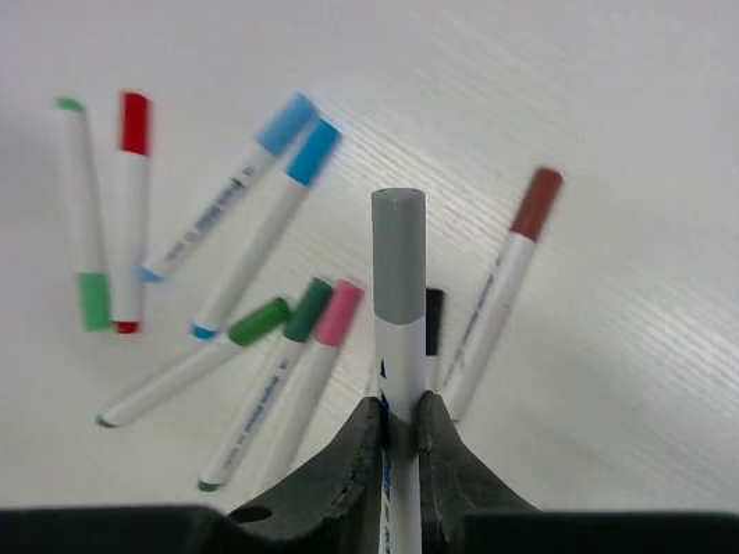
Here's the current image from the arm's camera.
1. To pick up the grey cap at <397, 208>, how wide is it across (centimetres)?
1 centimetre
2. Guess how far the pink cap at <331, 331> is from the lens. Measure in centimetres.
25 centimetres
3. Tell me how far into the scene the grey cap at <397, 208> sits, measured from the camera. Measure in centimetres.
11 centimetres
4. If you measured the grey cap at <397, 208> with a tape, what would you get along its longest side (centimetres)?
3 centimetres
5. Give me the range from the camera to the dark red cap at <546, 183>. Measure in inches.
9 inches
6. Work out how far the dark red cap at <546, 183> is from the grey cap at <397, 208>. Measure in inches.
5 inches
